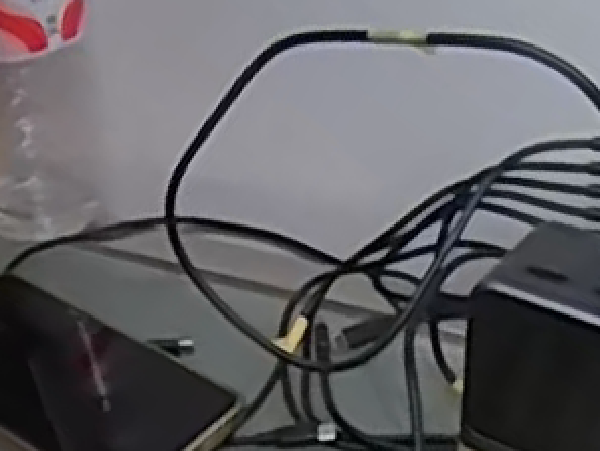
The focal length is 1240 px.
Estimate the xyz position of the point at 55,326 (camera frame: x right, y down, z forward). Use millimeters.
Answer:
(-139, 57, 696)

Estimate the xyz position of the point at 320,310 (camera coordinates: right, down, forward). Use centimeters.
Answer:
(0.9, 3.8, 55.6)

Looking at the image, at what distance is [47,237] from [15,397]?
0.102 meters

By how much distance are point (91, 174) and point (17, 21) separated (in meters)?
0.100

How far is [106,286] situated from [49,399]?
130 mm

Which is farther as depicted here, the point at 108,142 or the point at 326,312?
the point at 108,142

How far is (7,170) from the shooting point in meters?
0.630

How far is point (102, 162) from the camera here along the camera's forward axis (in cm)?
63.0

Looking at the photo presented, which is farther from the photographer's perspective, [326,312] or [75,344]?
[75,344]

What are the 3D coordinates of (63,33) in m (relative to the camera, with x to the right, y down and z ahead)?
(-0.111, -0.090, 0.577)

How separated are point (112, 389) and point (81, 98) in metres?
0.165

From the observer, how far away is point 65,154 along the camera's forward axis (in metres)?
0.621

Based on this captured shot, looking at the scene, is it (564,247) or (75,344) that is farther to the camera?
(75,344)

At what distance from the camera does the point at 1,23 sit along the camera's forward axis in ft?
1.818

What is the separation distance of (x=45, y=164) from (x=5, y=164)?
0.025 metres

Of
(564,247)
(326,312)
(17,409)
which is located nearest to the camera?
(564,247)

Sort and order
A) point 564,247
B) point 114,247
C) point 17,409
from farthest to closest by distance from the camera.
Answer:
point 17,409 → point 114,247 → point 564,247

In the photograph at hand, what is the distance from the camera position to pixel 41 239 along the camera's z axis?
0.628m

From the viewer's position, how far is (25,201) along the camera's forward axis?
627mm

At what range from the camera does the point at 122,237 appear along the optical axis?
613 millimetres

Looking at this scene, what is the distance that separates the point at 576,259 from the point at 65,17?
29.6cm

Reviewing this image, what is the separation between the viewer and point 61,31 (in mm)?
575

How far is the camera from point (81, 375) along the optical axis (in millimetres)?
710
